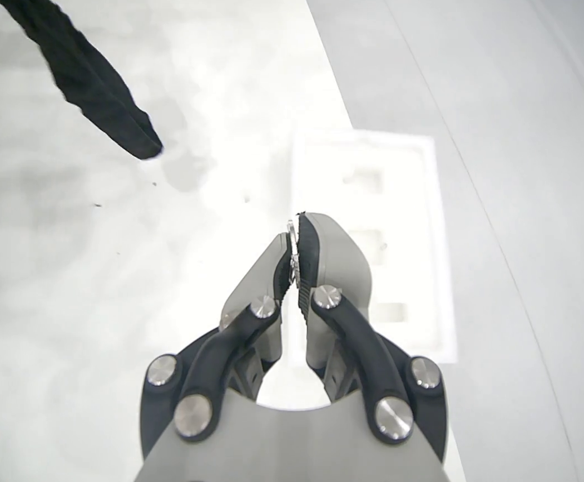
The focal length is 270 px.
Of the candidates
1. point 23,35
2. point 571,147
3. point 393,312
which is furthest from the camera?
point 571,147

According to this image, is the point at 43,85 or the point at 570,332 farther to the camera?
the point at 570,332

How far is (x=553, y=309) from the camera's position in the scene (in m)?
0.973

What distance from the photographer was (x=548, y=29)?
1.227 metres

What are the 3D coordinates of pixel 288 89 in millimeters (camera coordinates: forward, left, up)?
(421, 9, 243)

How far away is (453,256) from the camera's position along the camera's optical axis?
1.009 meters

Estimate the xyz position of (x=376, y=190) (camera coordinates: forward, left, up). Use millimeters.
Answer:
(367, -115, 69)

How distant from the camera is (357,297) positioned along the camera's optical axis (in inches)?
3.86

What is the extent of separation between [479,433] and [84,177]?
1335mm

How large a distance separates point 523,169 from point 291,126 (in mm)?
1225

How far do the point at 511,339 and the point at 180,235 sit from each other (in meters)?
1.207

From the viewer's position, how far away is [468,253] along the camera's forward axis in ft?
3.315

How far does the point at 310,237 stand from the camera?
4.34 inches

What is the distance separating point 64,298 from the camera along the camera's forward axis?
35.6 cm

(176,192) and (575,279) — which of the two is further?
(575,279)

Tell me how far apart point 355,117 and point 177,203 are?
944 millimetres

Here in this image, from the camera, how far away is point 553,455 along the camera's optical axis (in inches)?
34.02

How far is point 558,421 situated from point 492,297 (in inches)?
20.93

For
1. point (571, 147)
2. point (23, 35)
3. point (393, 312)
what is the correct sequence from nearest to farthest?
point (393, 312) → point (23, 35) → point (571, 147)

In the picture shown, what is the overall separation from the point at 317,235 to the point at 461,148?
4.183ft

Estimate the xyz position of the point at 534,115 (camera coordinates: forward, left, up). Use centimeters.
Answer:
(113.0, -113.9, 59.2)

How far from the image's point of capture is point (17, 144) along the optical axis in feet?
1.294
